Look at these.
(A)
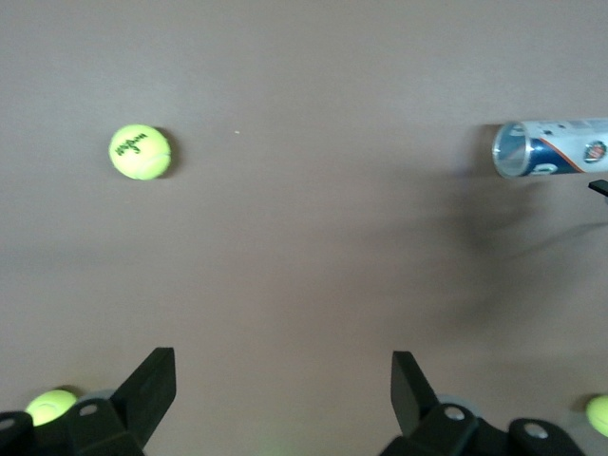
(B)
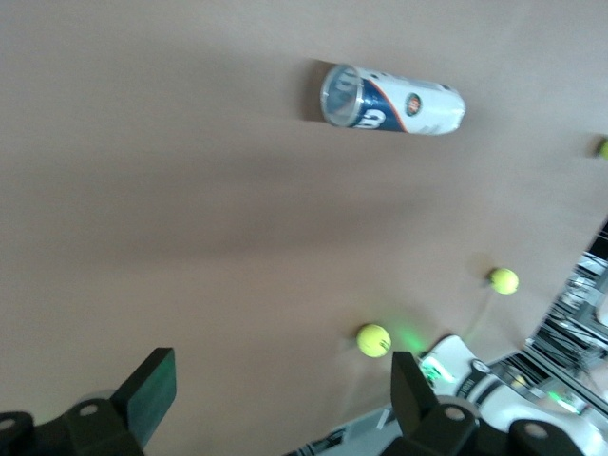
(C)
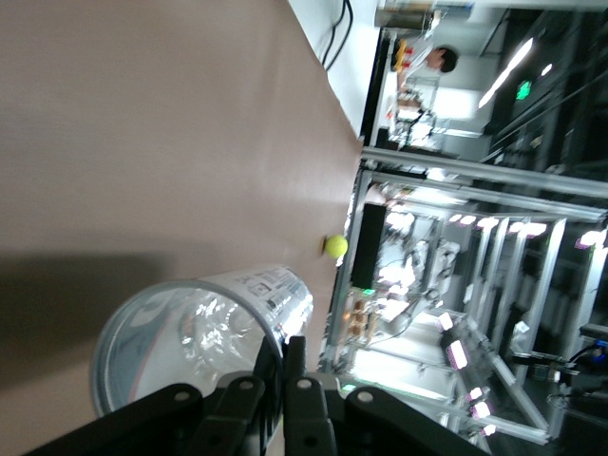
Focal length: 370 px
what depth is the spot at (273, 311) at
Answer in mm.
Roughly 160 millimetres.
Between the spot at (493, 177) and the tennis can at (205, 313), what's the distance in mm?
Roughly 1254 millimetres.
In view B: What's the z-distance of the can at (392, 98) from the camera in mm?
Roughly 454 millimetres.
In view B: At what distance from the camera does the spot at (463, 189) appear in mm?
Roughly 752 millimetres.
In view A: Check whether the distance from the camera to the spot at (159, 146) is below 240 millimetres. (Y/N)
N.
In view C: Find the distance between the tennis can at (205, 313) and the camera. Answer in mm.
Roughly 225 millimetres.
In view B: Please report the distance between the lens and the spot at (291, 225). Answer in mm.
Roughly 562 millimetres.
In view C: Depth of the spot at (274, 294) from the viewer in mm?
Roughly 180 millimetres.
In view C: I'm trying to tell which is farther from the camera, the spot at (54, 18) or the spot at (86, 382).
The spot at (86, 382).
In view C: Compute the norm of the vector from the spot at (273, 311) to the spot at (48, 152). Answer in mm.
Roughly 153 millimetres.
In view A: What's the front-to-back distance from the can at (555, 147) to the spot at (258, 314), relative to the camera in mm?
Roughly 110 millimetres.
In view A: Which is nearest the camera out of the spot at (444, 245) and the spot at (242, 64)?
The spot at (242, 64).
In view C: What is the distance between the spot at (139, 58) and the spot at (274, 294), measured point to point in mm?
Roughly 190 millimetres.
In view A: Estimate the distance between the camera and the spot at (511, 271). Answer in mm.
Roughly 586 millimetres.
